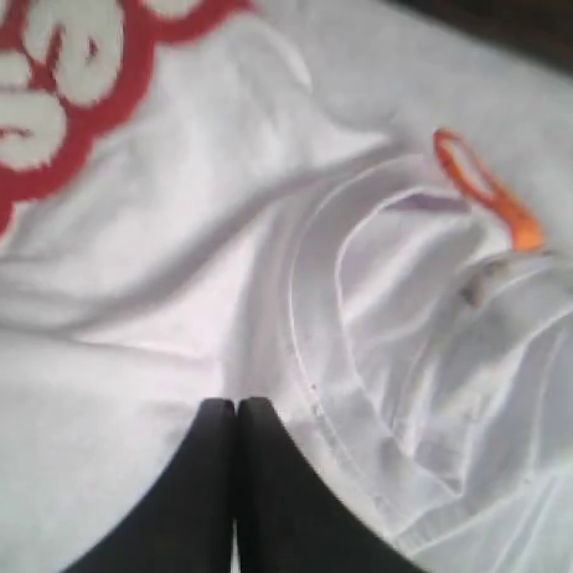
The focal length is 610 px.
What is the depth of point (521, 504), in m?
0.216
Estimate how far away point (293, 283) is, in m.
0.234
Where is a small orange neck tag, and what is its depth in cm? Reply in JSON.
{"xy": [483, 186], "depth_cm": 23.1}
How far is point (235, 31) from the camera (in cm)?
23.9
